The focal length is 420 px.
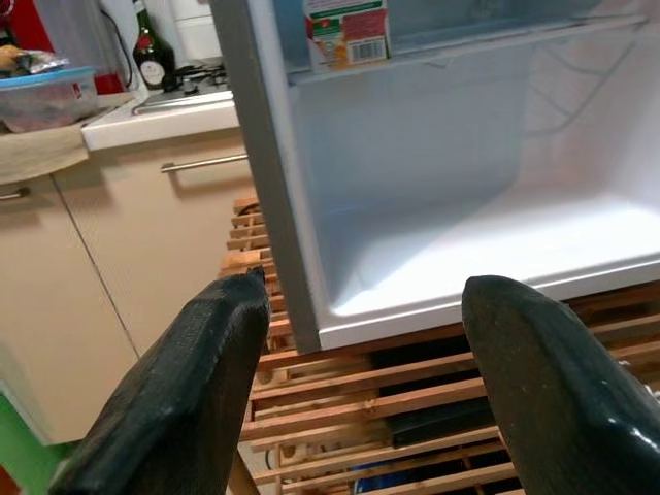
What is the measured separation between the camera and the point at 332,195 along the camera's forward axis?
0.51 m

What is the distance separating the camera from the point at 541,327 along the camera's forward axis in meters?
0.07

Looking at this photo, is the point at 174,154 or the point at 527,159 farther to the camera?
the point at 174,154

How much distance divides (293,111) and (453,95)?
274mm

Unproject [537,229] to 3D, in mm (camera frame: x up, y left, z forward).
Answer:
(18, -212, 431)

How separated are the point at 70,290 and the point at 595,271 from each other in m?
0.83

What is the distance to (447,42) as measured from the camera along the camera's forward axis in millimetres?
414

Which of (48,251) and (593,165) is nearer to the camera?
(593,165)

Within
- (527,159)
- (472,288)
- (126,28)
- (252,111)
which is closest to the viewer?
(472,288)

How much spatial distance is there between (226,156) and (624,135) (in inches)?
21.43

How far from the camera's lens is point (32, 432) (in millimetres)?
922

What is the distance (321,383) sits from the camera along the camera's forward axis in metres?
0.34

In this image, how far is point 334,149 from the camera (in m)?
0.49

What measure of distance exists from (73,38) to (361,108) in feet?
2.52

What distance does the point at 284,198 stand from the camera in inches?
11.70

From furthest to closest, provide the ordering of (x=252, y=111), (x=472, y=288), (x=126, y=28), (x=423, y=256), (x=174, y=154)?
(x=126, y=28), (x=174, y=154), (x=423, y=256), (x=252, y=111), (x=472, y=288)

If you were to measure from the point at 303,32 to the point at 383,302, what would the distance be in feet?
0.80

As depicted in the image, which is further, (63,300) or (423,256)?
(63,300)

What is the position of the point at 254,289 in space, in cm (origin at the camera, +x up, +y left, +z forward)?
(-0.9, 1.6, 8.7)

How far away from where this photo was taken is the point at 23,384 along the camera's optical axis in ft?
2.84

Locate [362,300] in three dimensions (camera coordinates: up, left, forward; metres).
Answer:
(-0.047, -0.027, 0.374)

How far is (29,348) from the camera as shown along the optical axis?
0.82 metres

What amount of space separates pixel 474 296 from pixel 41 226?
2.670ft
